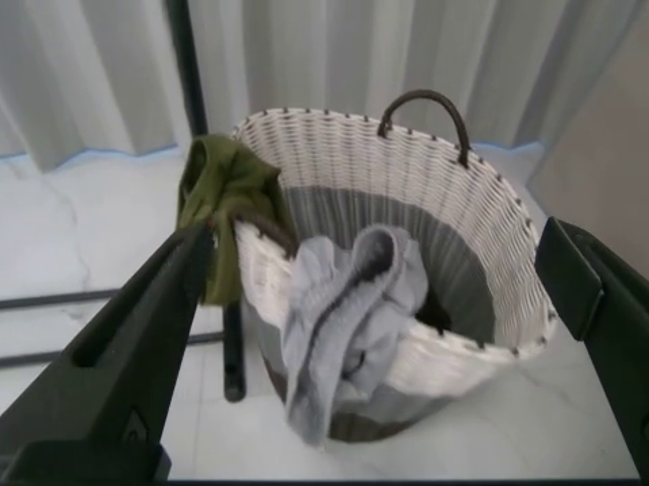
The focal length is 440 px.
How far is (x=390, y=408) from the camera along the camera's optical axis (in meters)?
0.602

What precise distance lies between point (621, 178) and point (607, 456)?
2.062 ft

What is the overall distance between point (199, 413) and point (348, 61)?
3.135ft

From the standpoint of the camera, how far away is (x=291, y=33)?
1135 mm

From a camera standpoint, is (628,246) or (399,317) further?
(628,246)

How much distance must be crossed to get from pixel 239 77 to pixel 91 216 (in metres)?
0.535

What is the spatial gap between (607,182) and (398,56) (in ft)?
2.071

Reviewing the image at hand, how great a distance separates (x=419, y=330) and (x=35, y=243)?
40.96 inches

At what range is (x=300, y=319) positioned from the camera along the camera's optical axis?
0.449 m

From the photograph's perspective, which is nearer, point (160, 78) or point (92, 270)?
point (92, 270)

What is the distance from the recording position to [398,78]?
1214 mm

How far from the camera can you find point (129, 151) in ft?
4.425

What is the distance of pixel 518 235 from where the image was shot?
552 mm

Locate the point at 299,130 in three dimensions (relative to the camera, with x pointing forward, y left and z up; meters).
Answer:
(0.736, 0.042, 0.190)

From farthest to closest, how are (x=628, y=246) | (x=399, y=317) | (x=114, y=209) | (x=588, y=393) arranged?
(x=114, y=209) > (x=628, y=246) > (x=588, y=393) > (x=399, y=317)

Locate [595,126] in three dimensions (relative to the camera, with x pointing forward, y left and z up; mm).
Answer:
(1094, -700, 303)

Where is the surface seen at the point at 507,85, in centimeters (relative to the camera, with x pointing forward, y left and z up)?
(128.6, -55.0, 47.4)

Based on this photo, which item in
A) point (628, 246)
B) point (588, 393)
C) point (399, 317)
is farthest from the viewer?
point (628, 246)

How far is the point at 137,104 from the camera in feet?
4.124

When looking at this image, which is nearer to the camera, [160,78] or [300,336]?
[300,336]

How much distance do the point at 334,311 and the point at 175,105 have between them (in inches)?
40.81

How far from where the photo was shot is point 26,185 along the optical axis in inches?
48.64

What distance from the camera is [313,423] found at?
46.9 cm
